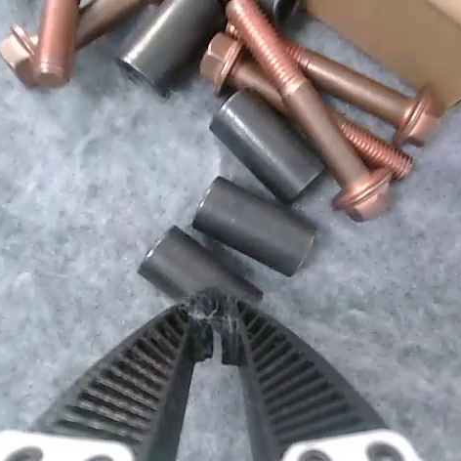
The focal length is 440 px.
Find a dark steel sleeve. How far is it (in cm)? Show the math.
Position in the image: (260, 229)
Endpoints: (203, 199), (308, 253)
Apparent size = sqrt((308 - 203)^2 + (253 - 199)^2) = 118 px
Physical size: about 3.5 cm
Depth = focal length * physical size / apparent size = 440 * 3.5 / 118 = 13.1 cm
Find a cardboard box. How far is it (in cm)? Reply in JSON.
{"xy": [455, 46], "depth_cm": 12.5}
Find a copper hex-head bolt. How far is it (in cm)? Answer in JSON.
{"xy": [414, 116], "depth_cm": 14.1}
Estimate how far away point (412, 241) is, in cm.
15.0
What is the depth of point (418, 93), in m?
0.14
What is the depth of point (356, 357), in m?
0.14
